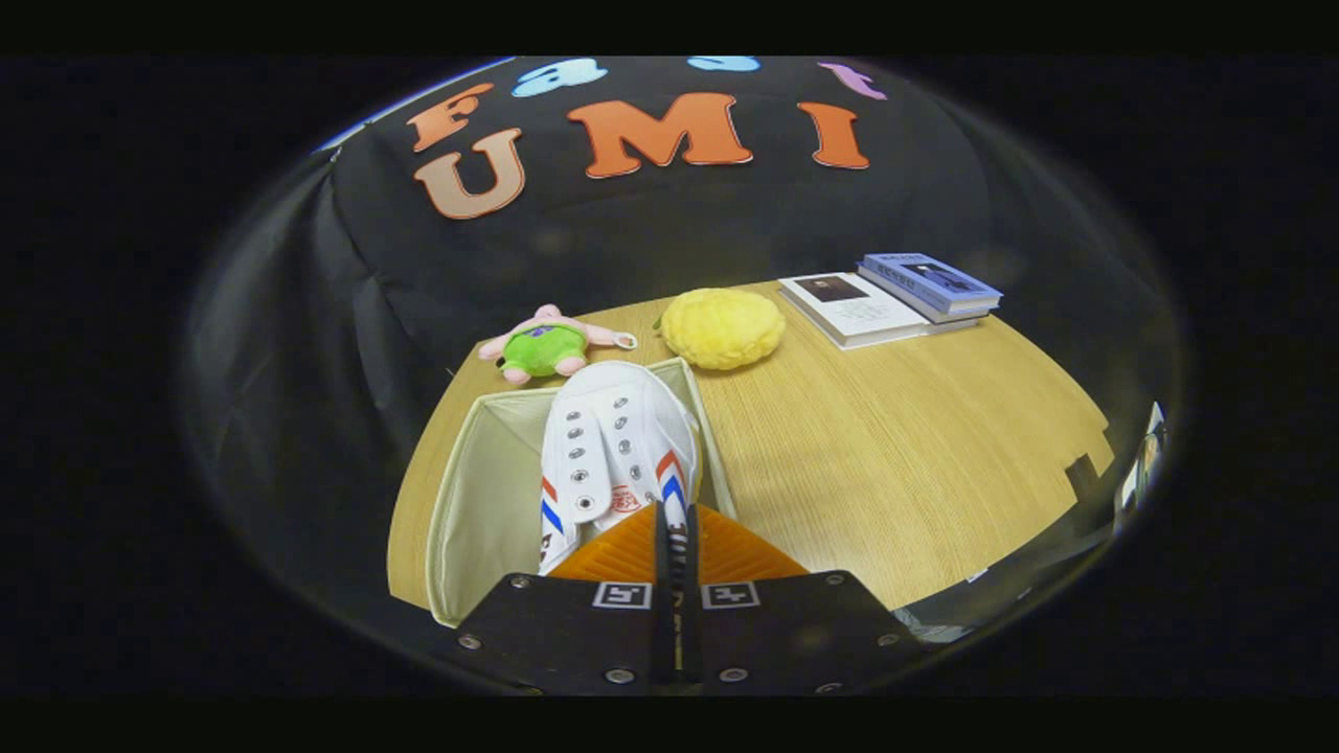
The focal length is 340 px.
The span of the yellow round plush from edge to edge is 16.2 cm.
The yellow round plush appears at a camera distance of 40.4 cm.
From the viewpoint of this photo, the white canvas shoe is 15.4 cm away.
